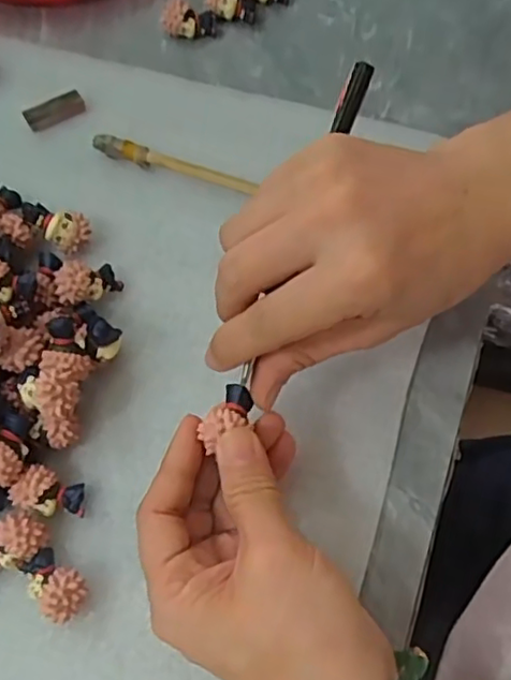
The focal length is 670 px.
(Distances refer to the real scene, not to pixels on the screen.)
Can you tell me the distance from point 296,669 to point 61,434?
14.0 centimetres

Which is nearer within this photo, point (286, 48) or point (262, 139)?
point (262, 139)

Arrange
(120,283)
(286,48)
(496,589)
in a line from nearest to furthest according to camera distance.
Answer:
1. (120,283)
2. (496,589)
3. (286,48)

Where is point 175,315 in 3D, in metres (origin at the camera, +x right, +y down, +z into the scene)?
(-0.038, -0.011, 0.325)

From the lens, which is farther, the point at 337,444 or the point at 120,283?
the point at 120,283

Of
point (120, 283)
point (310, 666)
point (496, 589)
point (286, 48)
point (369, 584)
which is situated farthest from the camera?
point (286, 48)

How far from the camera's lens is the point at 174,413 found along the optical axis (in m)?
0.31

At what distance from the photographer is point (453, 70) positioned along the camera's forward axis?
39.4 centimetres

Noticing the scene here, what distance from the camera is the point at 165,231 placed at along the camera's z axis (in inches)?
13.76

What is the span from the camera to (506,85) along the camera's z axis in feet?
1.28

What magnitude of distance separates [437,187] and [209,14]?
24.2 cm

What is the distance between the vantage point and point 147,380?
31.1 cm

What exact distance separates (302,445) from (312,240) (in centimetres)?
10.8

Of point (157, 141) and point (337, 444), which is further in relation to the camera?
point (157, 141)

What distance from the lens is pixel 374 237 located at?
0.687 feet

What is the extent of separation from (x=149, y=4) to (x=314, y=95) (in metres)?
0.13

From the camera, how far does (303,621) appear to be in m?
0.21

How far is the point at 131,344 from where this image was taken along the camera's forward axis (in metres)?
0.32

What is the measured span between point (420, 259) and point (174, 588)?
0.14 meters

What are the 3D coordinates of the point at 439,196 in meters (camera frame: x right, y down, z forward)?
(0.064, -0.049, 0.233)

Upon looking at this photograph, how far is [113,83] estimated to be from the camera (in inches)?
15.44

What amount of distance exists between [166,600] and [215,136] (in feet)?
0.83

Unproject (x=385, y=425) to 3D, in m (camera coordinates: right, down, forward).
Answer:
(0.059, 0.039, 0.299)
